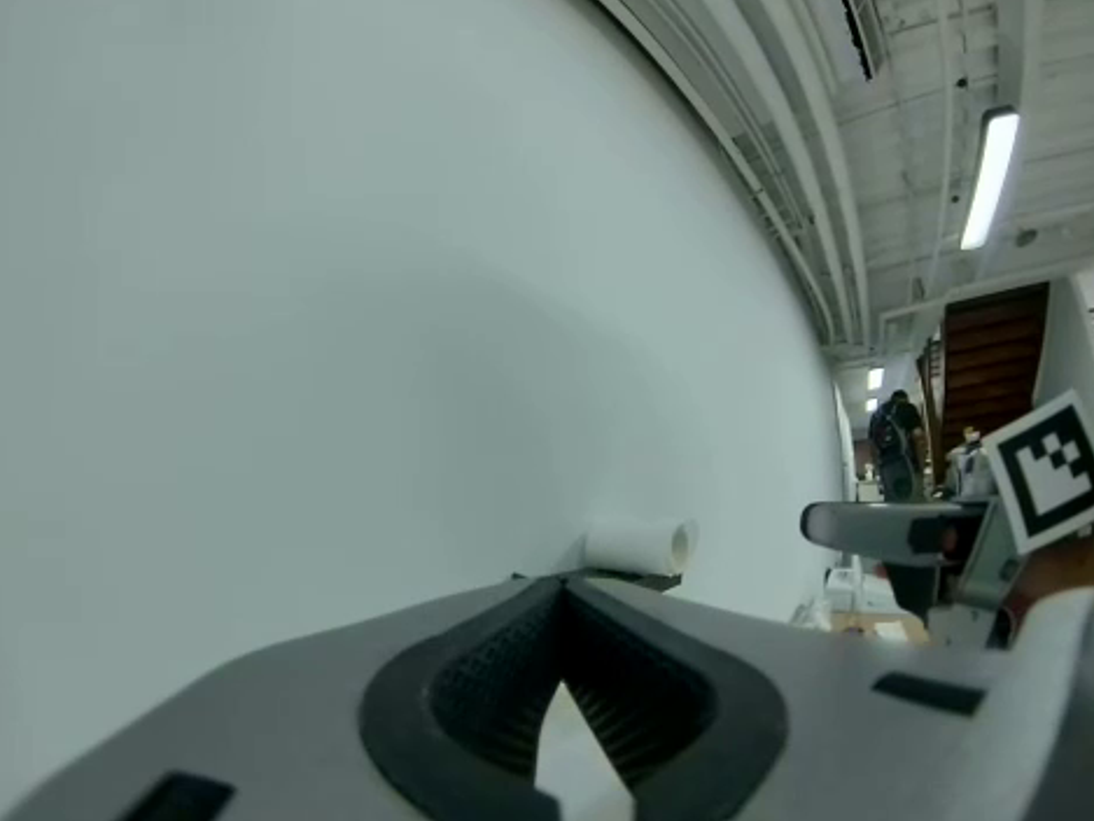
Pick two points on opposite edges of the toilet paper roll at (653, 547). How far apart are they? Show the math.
Actual size ≈ 11.1 cm
Edge pixels: (586, 545), (694, 549)
Apparent size = √((694 − 586)² + (549 − 545)²) = 108 px
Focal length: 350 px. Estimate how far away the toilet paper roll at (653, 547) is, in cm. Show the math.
Distance = focal length × actual size ÷ apparent size = 350 × 11.1 ÷ 108 = 36.0 cm
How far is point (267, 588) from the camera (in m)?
0.175
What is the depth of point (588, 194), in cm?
51.0
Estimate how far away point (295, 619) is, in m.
0.181
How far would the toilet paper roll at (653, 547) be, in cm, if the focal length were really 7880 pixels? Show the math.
Distance = focal length × actual size ÷ apparent size = 7880 × 11.1 ÷ 108 = 809.9 cm
